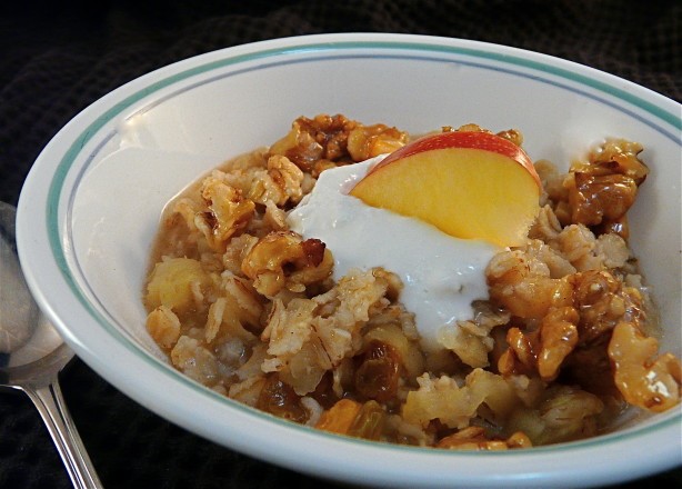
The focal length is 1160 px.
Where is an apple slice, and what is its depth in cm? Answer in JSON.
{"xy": [459, 185], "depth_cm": 31.7}
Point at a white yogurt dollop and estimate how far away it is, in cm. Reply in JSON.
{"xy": [397, 251], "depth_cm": 31.3}
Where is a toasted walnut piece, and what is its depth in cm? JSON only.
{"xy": [605, 187], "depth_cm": 34.4}
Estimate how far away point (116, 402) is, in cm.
33.1
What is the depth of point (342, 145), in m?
0.37
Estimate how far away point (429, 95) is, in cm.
40.1
